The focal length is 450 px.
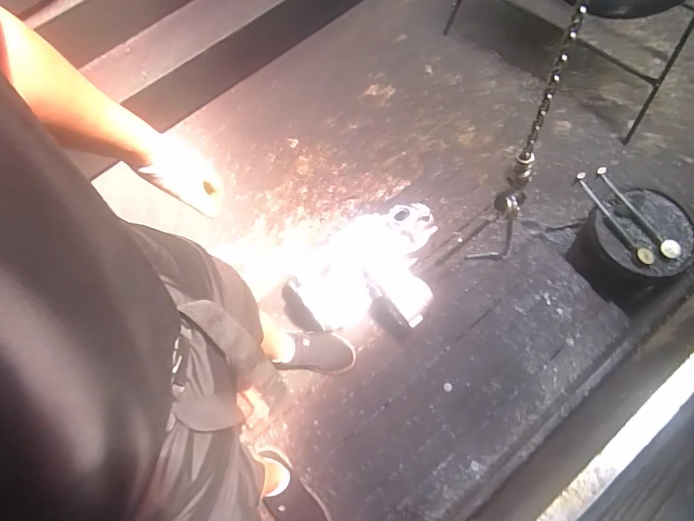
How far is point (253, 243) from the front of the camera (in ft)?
5.894

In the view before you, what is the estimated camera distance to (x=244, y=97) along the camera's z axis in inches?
76.95

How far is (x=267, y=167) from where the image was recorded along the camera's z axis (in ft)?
6.246

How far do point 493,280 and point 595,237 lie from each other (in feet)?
1.093

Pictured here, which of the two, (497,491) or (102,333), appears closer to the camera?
(102,333)

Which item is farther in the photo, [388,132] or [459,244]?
[388,132]

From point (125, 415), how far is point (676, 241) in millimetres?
1483

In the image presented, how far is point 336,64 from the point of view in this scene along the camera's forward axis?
1998mm

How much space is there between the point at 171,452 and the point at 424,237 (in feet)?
3.424

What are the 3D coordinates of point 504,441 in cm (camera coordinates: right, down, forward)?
(43.0, 48.8, 123.3)

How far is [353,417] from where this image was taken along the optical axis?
1.308m

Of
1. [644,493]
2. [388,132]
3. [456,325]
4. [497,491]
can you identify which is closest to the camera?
[644,493]

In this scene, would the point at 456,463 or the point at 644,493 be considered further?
the point at 456,463

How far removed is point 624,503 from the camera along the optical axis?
80.1 cm

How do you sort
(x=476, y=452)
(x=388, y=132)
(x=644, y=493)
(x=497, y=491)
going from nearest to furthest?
(x=644, y=493), (x=497, y=491), (x=476, y=452), (x=388, y=132)

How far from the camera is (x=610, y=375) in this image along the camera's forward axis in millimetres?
1130

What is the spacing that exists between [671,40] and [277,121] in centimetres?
182.1

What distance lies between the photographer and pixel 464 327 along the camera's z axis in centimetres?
135.8

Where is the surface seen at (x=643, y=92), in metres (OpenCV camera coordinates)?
(1.283, -0.727, 1.827)

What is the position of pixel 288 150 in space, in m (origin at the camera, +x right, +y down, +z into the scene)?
(-0.242, -0.463, 1.902)

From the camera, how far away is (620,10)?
5.255 feet

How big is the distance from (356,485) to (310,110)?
1.431 meters

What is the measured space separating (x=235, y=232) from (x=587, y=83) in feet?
5.307
